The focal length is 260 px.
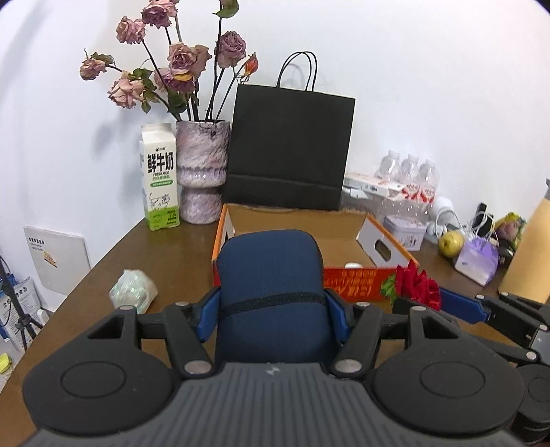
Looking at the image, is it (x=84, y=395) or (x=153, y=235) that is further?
(x=153, y=235)

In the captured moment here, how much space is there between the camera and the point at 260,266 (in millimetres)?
143

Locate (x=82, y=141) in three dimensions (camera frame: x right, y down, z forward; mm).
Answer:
(-604, -276, 608)

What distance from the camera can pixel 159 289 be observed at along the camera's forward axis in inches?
14.52

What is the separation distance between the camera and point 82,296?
312mm

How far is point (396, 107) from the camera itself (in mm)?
572

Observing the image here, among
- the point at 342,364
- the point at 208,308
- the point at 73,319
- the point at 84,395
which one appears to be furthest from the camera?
the point at 73,319

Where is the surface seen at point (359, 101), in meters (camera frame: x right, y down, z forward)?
(0.218, -0.325, 0.573)

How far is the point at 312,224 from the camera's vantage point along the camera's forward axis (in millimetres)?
570

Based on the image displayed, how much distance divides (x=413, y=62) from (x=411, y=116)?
159 mm

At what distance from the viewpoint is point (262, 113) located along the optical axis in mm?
497

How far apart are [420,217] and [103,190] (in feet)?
3.140

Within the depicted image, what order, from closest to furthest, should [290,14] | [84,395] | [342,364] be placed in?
[84,395] < [342,364] < [290,14]

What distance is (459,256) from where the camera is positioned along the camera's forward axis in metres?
0.498

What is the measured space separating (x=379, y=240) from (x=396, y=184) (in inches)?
6.02

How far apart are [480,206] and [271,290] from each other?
2.937 feet

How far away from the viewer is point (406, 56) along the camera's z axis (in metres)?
0.506

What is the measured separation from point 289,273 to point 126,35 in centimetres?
54.8

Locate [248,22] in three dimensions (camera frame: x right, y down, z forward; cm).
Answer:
(-6.5, -51.9, 49.0)

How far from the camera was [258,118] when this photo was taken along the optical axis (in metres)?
0.501

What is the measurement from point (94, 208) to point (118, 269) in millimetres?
468

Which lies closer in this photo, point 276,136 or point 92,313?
point 92,313

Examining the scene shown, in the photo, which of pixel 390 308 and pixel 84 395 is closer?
pixel 84 395
